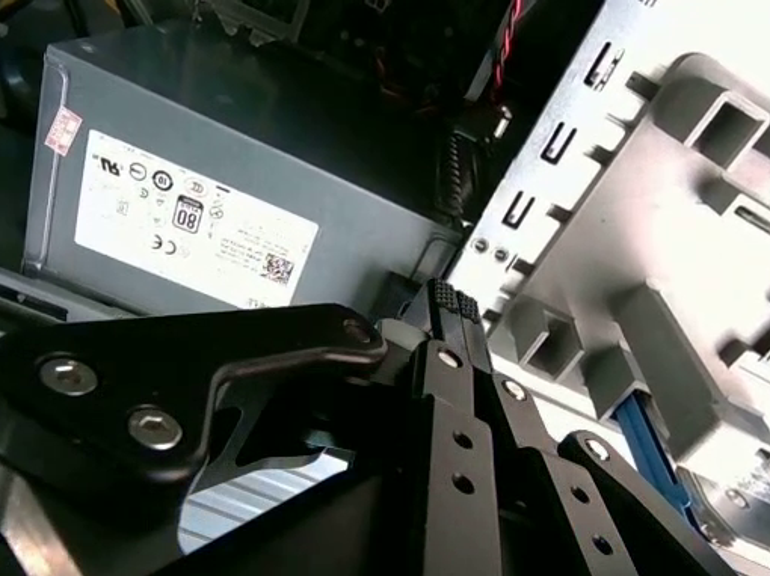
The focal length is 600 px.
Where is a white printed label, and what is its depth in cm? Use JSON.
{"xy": [166, 219], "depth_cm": 20.2}
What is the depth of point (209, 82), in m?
0.209
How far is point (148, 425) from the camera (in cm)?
7.3
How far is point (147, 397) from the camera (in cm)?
7.6
